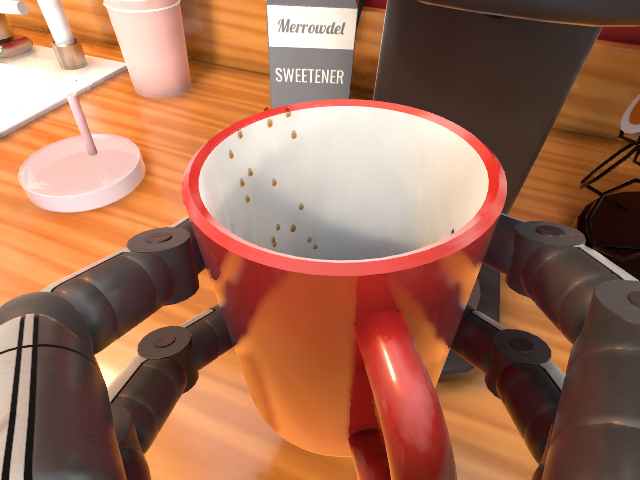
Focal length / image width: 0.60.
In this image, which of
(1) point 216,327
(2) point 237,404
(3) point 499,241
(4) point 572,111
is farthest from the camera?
(4) point 572,111

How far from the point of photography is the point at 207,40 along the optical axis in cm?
55.9

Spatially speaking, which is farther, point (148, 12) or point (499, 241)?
point (148, 12)

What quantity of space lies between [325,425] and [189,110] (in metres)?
0.452

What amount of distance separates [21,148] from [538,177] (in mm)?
540

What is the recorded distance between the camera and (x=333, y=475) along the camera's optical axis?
0.680 ft

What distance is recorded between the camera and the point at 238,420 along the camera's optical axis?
0.225m

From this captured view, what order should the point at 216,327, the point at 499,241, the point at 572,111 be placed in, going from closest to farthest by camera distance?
the point at 499,241 → the point at 216,327 → the point at 572,111

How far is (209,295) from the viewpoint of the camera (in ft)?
0.938

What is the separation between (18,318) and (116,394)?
0.139 ft

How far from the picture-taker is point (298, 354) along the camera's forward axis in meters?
0.092

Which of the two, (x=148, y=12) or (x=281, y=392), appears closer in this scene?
(x=281, y=392)

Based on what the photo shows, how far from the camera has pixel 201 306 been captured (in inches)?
10.98

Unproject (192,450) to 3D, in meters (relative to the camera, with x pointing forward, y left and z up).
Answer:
(0.213, 0.069, -0.114)

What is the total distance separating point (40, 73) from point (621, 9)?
0.636m

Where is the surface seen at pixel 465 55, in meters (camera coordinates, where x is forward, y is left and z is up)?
(0.233, -0.086, 0.109)

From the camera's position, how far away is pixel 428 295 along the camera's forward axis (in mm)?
81

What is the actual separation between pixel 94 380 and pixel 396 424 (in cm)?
4.9

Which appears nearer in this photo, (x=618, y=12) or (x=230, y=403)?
(x=618, y=12)

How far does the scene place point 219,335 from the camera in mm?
132

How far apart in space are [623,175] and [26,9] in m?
0.749

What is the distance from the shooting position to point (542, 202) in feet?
1.248

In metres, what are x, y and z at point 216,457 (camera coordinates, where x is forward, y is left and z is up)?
(0.211, 0.056, -0.117)
